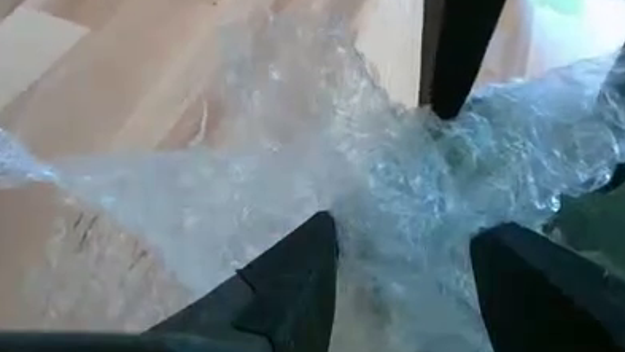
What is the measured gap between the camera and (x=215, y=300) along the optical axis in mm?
71

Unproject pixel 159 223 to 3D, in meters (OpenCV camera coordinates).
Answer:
(-0.057, 0.018, 0.201)

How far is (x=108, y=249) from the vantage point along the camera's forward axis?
0.20 m

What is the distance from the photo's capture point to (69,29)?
0.26m

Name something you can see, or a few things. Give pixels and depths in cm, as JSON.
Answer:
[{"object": "gathered bubble wrap", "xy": [403, 220], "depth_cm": 11.8}]

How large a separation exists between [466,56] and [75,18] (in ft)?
0.72

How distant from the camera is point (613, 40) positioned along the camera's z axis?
30.7cm

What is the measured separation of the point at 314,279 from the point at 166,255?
127 millimetres

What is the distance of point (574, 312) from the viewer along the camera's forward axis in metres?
0.06

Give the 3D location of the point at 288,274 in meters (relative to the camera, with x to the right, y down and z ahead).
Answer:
(-0.003, 0.015, 0.078)

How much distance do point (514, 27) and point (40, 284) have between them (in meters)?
0.28

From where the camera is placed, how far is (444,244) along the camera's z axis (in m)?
0.12

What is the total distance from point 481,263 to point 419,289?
2.4 centimetres

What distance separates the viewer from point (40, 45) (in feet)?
0.82

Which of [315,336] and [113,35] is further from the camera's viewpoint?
[113,35]

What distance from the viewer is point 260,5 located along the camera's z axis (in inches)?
11.21

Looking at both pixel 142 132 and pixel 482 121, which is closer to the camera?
pixel 482 121

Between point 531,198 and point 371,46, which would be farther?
point 371,46
